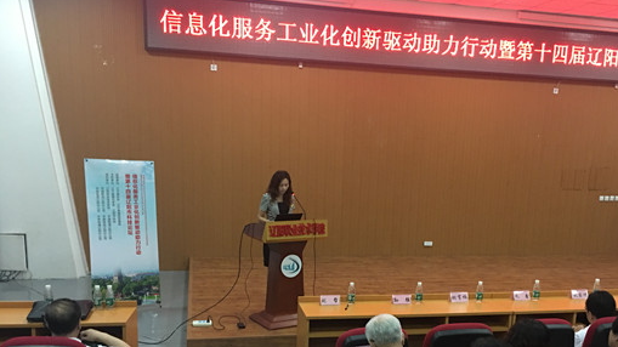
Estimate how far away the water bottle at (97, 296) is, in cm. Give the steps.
Edges: (97, 284), (98, 306)
True span ≈ 17.4 cm
Span in the image = √((98 − 97)² + (306 − 284)²) = 22 px
Focal length ≈ 610 px
Distance from the camera = focal length × true span / span in the image = 610 × 17.4 / 22 = 482.5 cm
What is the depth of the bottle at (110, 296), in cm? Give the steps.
Edges: (109, 284), (109, 306)
True span ≈ 18.0 cm
Span in the image = 306 − 284 = 22 px
Distance from the camera = focal length × true span / span in the image = 610 × 18.0 / 22 = 499.1 cm
